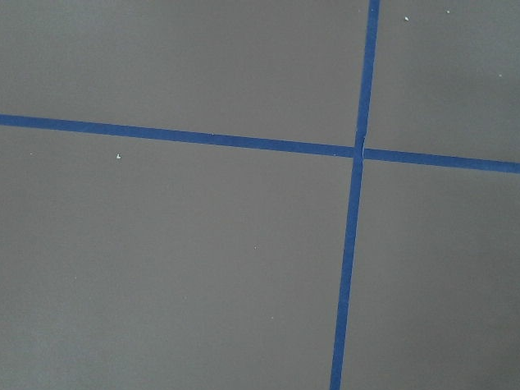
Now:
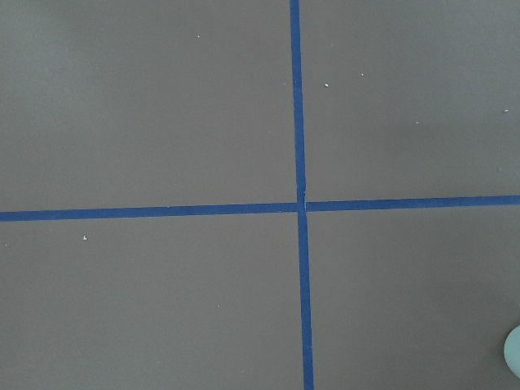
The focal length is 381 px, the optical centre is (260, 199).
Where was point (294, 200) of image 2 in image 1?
[352, 145]
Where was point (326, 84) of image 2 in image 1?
[406, 18]
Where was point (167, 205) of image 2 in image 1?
[212, 132]
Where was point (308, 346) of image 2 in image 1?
[345, 301]
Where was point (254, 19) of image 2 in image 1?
out of view
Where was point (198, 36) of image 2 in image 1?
out of view
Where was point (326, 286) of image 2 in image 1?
[373, 241]
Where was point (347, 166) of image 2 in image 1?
[415, 114]
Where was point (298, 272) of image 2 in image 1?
[345, 222]
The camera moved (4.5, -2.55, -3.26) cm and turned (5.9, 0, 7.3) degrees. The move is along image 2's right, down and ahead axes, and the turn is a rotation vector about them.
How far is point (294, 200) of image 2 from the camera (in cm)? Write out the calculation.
Match in image 1: (352, 145)
Lens distortion: small
With the camera's turn undone = (352, 145) rotated by (-5.9, 0, -7.3) degrees = (346, 173)
Shift in x = 346 − 294 = 52 px
Pixels from centre = 346 − 260 = 86 px
Depth = (focal length × move right − pixels from centre × move ahead) / shift = (381 × 4.5 − 86 × (-3.26)) / 52 = (1714.5 − (-280.36)) / 52 = 1994.86 / 52 = 38.4 cm
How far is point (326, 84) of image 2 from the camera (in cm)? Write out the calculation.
Match in image 1: (406, 18)
Lens distortion: small
With the camera's turn undone = (406, 18) rotated by (-5.9, 0, -7.3) degrees = (379, 48)
Shift in x = 379 − 326 = 53 px
Pixels from centre = 379 − 260 = 119 px
Depth = (focal length × move right − pixels from centre × move ahead) / shift = (381 × 4.5 − 119 × (-3.26)) / 53 = (1714.5 − (-387.94)) / 53 = 2102.44 / 53 = 39.7 cm
